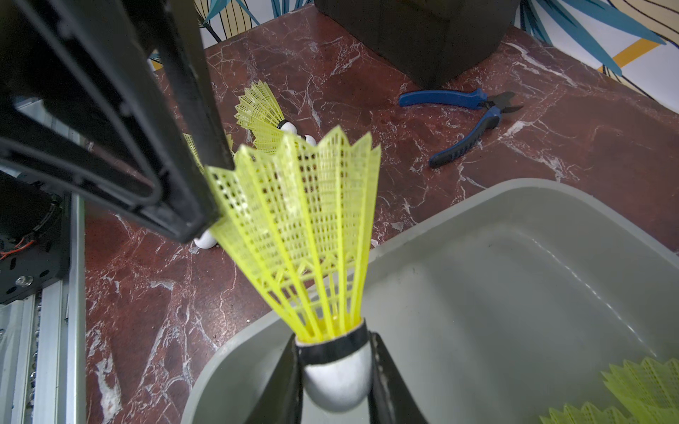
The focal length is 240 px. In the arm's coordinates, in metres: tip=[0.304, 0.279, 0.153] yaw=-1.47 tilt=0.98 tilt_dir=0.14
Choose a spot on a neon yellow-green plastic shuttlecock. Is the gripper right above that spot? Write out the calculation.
Neon yellow-green plastic shuttlecock: at (319, 205)
Going straight down, the gripper lands at: (335, 345)
Error right in the image ≈ -0.003 m
Error up in the image ≈ 0.036 m
Image right, in the arm's axes = (cos(yaw), sin(yaw)) = (cos(-1.47), sin(-1.47)) = (0.101, -0.995)
Image up, in the arm's axes = (-sin(yaw), cos(yaw)) = (0.995, 0.101)
Move = error right · image right + error up · image up = -0.003 · (0.101, -0.995) + 0.036 · (0.995, 0.101) = (0.036, 0.007) m
Target = tip + move = (0.304, 0.279) + (0.036, 0.007) = (0.340, 0.286) m
Distance to move = √(0.036² + 0.007²) = 0.037 m
Lined up (within 0.02 m)? 0.037 ≥ 0.02, so no
